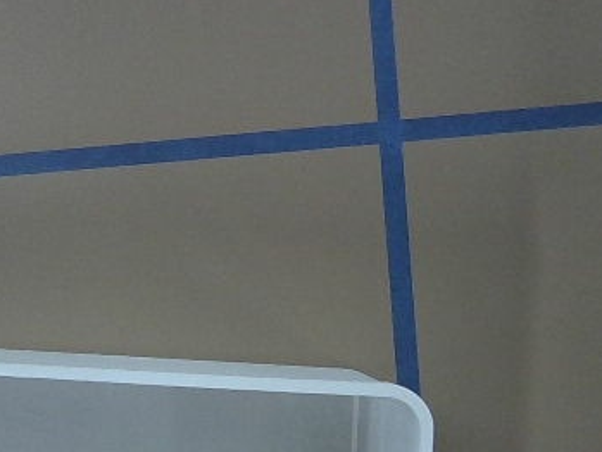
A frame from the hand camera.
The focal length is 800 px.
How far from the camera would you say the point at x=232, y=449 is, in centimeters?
Approximately 35.4 cm.
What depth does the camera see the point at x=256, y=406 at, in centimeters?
35.5 cm or so.
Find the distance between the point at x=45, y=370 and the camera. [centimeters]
Close to 26.3 cm.
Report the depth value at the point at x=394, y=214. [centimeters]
Close to 35.9 cm.
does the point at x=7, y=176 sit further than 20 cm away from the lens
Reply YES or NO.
YES
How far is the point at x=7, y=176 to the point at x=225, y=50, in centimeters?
Around 11.4 cm.
